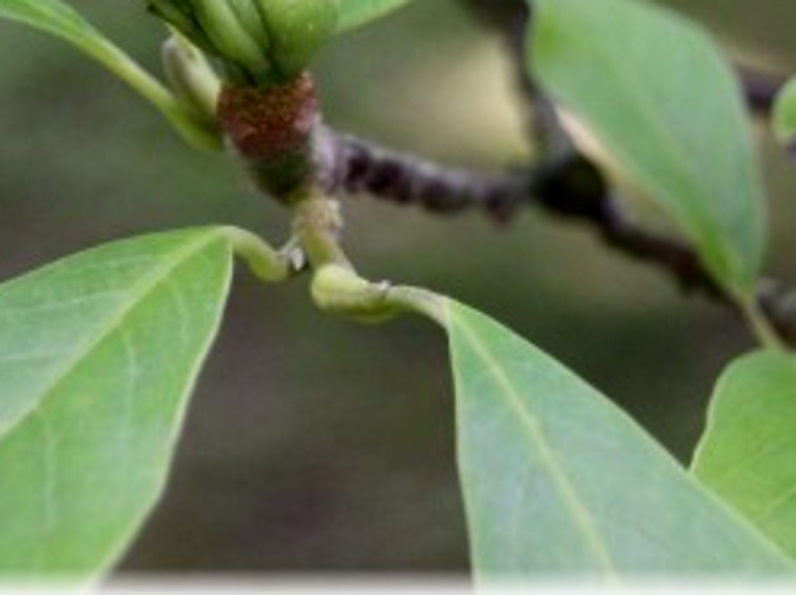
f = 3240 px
How wide is the fuzzy brown stem base seen at (275, 132) where the fingers would close on it?
Answer:
1.0 centimetres
distance from camera to the fuzzy brown stem base seen at (275, 132)?
A: 17.6 centimetres B: 34.3 centimetres C: 67.1 centimetres
Answer:
B: 34.3 centimetres
